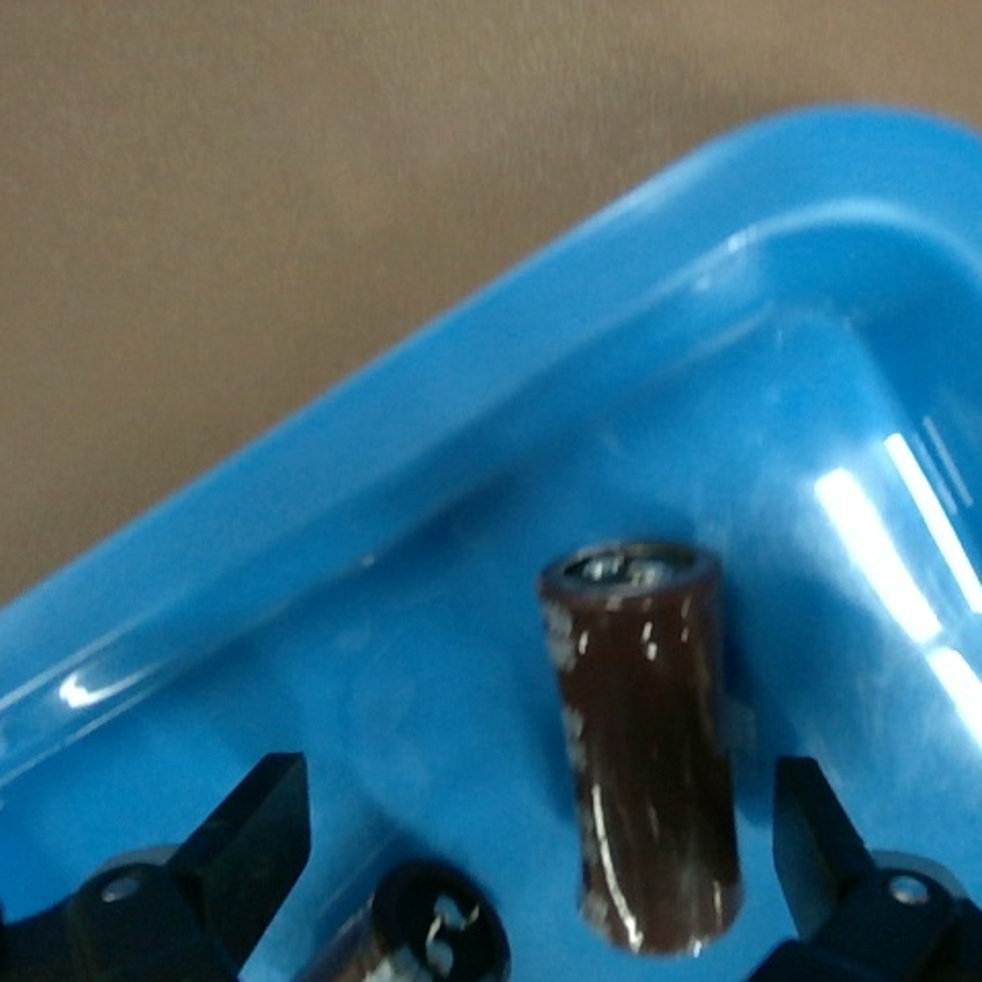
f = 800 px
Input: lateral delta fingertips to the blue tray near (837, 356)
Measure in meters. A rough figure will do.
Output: right 0.05 m
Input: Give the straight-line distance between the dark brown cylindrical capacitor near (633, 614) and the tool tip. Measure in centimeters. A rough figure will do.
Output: roughly 7 cm
